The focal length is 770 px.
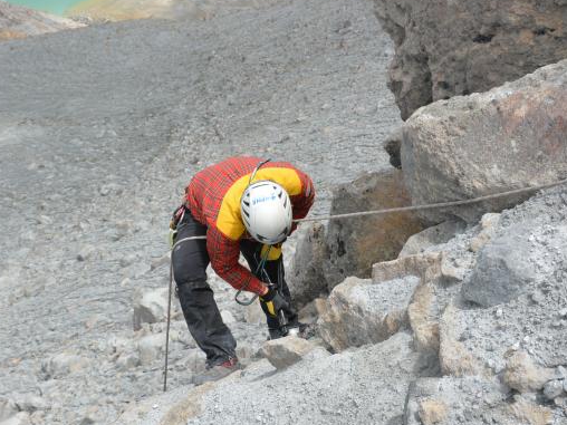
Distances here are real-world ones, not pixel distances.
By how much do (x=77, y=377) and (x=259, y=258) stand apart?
261 cm

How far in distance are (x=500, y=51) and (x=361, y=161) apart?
213 inches

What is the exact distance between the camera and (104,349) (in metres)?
7.92

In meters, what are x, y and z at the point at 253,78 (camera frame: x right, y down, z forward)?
(-0.63, -2.84, 16.39)

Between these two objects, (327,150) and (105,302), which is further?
(327,150)

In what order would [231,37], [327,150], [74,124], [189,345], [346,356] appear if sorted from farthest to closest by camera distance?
[231,37] > [74,124] > [327,150] > [189,345] > [346,356]

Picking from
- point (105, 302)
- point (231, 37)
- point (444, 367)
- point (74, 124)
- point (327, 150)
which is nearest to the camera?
point (444, 367)

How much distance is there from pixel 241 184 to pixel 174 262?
84 cm

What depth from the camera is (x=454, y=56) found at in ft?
19.8

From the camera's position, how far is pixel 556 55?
555 cm

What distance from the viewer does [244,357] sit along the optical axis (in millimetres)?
6339

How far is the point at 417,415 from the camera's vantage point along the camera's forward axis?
128 inches

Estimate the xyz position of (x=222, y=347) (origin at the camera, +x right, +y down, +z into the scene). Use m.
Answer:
(-0.46, 1.02, 5.80)

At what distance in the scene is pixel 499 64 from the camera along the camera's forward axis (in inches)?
226

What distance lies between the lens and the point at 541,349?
3308mm

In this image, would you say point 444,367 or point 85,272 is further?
point 85,272

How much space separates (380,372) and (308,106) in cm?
1060

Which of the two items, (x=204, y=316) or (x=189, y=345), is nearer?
(x=204, y=316)

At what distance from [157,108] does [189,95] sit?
76 cm

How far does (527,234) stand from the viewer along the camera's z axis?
3.87 m

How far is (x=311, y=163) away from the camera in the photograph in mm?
11655

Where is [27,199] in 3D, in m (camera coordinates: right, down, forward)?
(-4.55, -0.24, 13.53)

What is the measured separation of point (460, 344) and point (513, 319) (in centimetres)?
26
